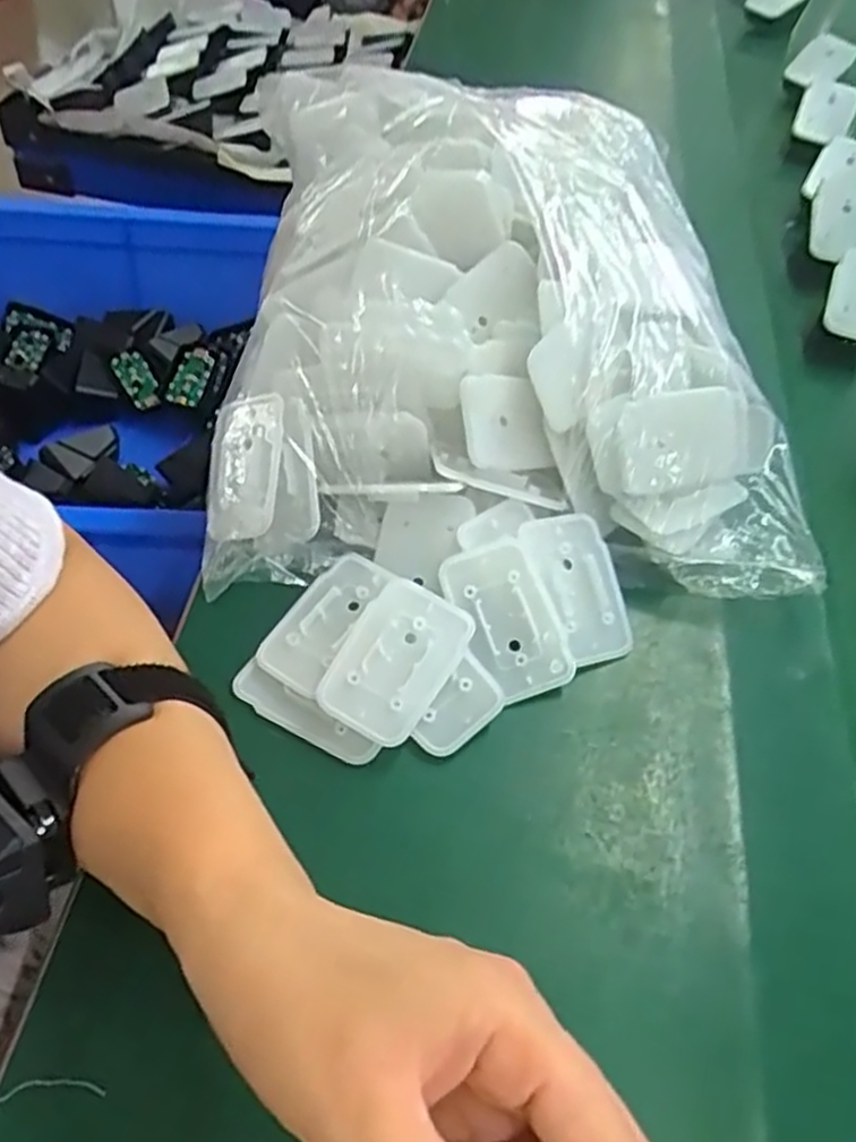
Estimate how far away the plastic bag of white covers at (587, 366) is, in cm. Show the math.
Opposite edges: (202, 560), (822, 560)
Real size ≈ 32.7 cm
Size in pixels = 822 − 202 = 620 px
Focal length ≈ 820 px
Depth = focal length × real size / size in pixels = 820 × 32.7 / 620 = 43.2 cm
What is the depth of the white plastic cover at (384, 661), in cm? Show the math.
Opposite edges: (436, 594), (353, 730)
Real size ≈ 6.6 cm
Size in pixels = √((436 − 353)² + (730 − 594)²) = 159 px
Depth = focal length × real size / size in pixels = 820 × 6.6 / 159 = 34.0 cm
